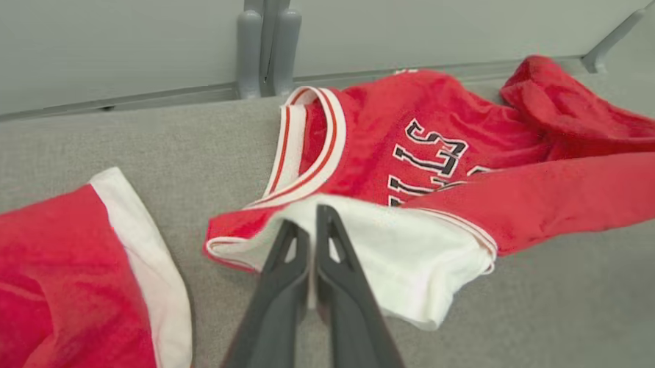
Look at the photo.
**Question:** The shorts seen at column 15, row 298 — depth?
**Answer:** Around 17.0 centimeters.

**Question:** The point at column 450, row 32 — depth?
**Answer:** Around 75.1 centimeters.

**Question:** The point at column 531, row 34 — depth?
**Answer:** Around 84.8 centimeters.

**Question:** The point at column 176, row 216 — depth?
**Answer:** Around 25.9 centimeters.

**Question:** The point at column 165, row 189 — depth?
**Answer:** Around 26.8 centimeters.

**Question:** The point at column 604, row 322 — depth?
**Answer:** Around 32.1 centimeters.

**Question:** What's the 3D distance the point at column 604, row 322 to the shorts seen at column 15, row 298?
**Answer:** Around 44.0 centimeters.

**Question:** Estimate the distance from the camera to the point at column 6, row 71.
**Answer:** Around 49.2 centimeters.

